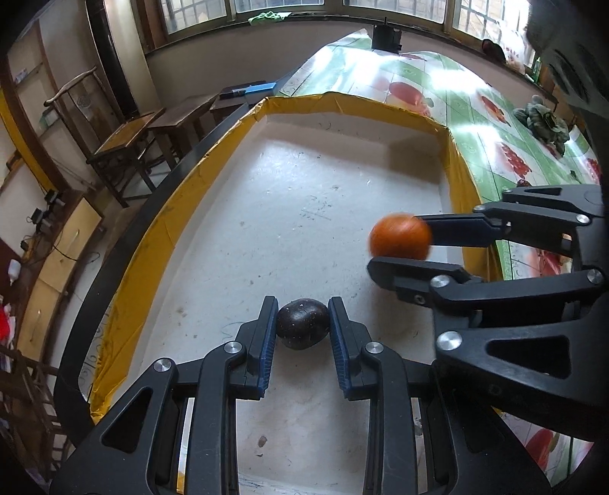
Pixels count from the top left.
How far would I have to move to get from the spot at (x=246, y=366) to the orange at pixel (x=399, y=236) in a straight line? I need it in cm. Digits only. 9.1
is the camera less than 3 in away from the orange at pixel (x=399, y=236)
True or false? false
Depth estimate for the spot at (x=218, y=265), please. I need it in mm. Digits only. 144
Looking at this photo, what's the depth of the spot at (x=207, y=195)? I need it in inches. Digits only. 6.3
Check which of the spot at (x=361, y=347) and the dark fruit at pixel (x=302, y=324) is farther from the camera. dark fruit at pixel (x=302, y=324)
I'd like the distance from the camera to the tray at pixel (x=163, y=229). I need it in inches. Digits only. 4.8
